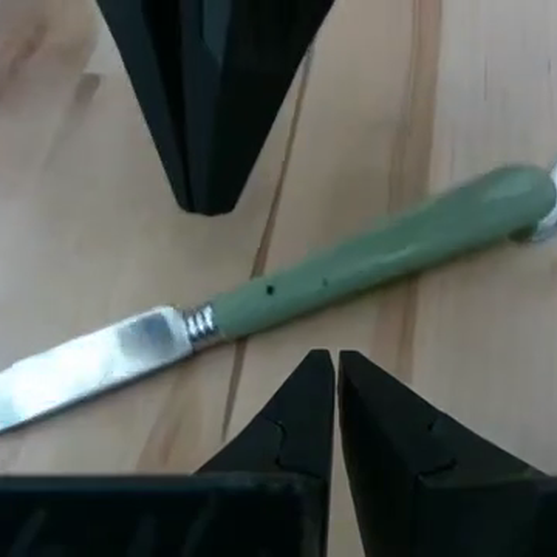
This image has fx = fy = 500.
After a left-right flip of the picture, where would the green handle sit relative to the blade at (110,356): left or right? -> Left
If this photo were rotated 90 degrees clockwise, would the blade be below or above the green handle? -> Above
